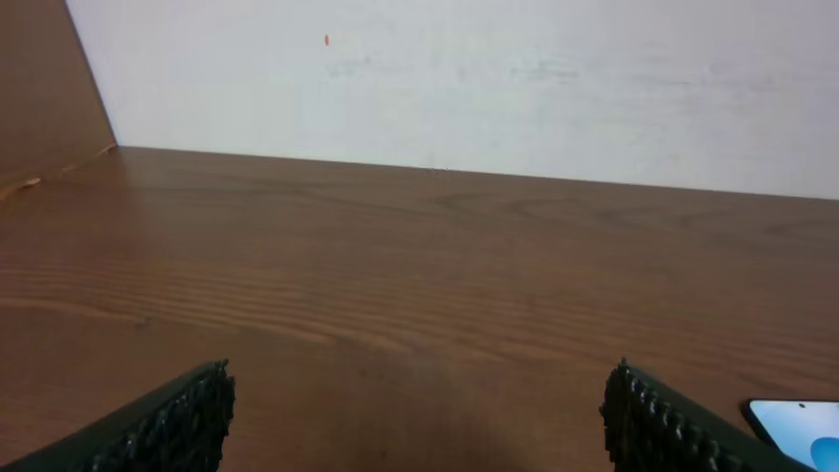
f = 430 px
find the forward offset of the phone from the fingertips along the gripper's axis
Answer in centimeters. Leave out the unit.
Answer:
11.8
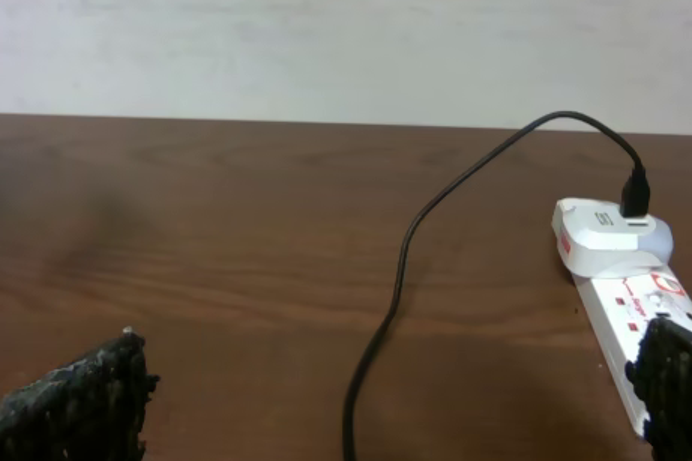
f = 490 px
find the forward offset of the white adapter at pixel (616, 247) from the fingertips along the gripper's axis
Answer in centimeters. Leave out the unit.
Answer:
20.3
